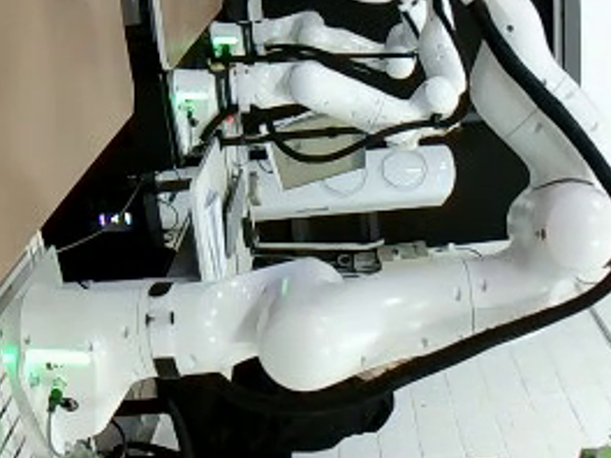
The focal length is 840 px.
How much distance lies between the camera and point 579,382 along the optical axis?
4.114 metres

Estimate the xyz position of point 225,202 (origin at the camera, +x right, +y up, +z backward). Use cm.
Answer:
(-23.5, 7.8, -246.0)

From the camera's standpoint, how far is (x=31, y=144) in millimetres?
686

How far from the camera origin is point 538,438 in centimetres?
378.3

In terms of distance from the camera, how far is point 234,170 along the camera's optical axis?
267.5 centimetres

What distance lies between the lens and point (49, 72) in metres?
0.742

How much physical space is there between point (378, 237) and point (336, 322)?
444.3 centimetres

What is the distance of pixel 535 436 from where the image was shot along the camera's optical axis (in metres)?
3.808

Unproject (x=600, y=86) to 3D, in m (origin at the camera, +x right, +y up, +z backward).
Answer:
(1.709, 0.833, -4.628)

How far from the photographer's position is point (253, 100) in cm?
206.1

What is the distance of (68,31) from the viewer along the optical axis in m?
0.799

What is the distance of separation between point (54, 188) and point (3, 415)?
0.301m

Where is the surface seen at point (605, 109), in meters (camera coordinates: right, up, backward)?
(1.751, 0.704, -4.673)

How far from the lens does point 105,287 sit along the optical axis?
0.994m

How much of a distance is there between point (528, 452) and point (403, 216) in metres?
1.949
